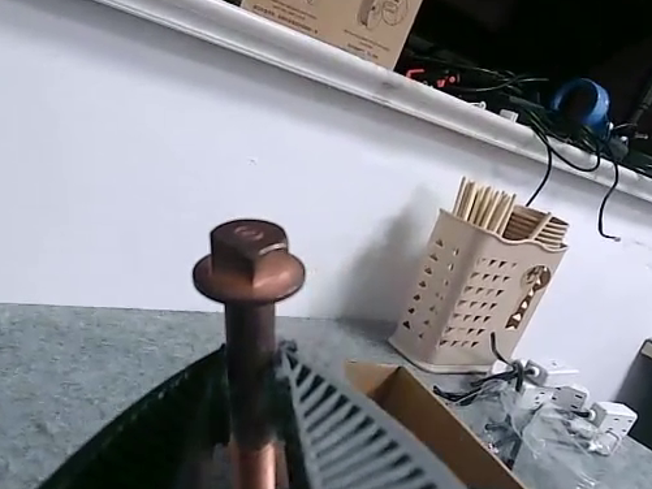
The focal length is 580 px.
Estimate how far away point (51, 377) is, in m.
0.39
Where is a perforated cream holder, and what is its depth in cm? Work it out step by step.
Pixel: (480, 284)
Opposite edges: (447, 372), (500, 237)
Apparent size = sqrt((500 - 447)^2 + (372 - 237)^2) = 145 px
Real size: about 15.4 cm
Depth = focal length * real size / apparent size = 580 * 15.4 / 145 = 61.6 cm
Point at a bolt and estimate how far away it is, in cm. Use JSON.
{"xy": [249, 273], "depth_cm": 10.6}
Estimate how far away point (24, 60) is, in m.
0.40
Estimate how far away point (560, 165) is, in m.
0.72
